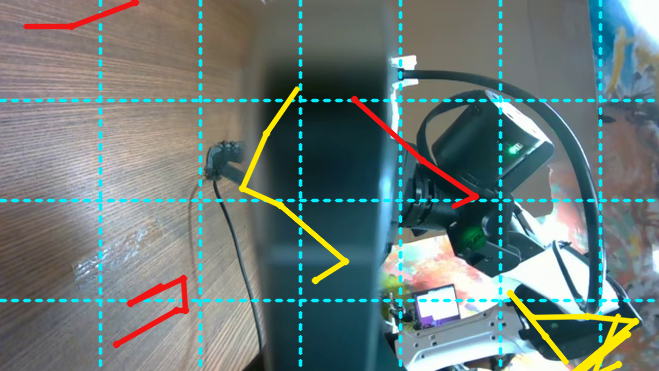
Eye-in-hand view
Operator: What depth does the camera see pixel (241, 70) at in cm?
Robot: 56.2 cm
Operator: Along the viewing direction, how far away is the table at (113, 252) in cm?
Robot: 24.3 cm
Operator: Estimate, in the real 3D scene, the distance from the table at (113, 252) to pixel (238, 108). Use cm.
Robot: 32.1 cm
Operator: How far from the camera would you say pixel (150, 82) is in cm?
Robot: 32.6 cm
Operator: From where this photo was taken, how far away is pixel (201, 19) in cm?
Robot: 45.6 cm
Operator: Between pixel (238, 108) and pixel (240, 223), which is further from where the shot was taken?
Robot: pixel (238, 108)
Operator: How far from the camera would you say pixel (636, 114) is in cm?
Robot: 228.3 cm
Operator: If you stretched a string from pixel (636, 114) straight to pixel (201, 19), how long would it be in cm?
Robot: 294.1 cm
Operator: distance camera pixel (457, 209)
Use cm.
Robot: 28.2 cm
